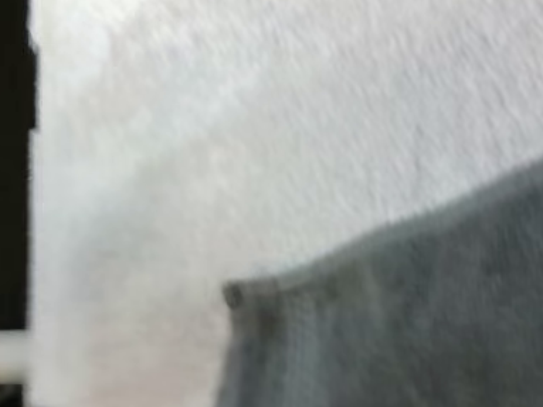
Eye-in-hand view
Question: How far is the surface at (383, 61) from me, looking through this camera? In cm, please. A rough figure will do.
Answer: 32

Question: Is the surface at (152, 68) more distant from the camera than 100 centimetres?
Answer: No

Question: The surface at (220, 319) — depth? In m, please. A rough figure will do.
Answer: 0.42

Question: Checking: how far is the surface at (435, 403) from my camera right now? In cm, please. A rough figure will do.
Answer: 29

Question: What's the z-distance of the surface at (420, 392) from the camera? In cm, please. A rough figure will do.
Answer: 30

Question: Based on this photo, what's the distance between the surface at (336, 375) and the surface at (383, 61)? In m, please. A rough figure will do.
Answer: 0.12

